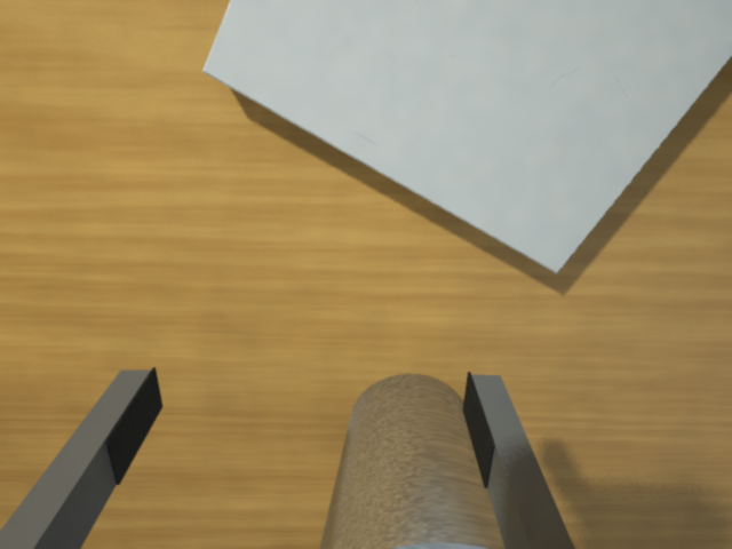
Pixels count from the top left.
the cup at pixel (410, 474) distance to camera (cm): 17.1
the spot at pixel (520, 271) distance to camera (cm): 21.6
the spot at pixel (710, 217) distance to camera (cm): 20.5
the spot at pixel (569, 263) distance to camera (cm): 21.4
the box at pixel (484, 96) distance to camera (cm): 16.5
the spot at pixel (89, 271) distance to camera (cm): 21.6
